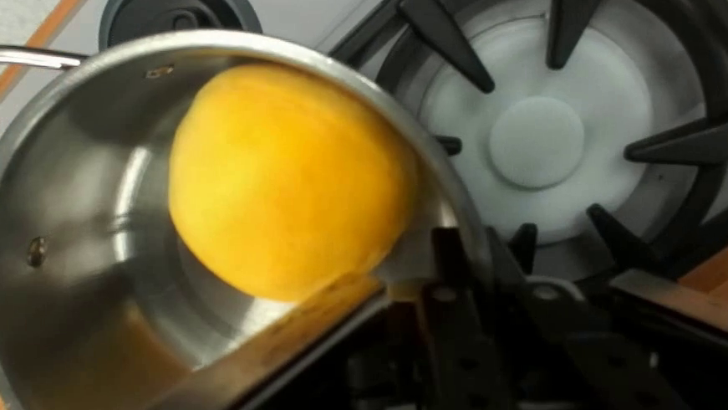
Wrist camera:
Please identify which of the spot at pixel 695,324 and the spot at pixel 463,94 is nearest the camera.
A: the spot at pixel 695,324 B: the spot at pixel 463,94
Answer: A
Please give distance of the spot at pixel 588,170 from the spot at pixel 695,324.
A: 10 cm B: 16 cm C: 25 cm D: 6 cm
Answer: A
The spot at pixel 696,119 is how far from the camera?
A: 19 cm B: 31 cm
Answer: A
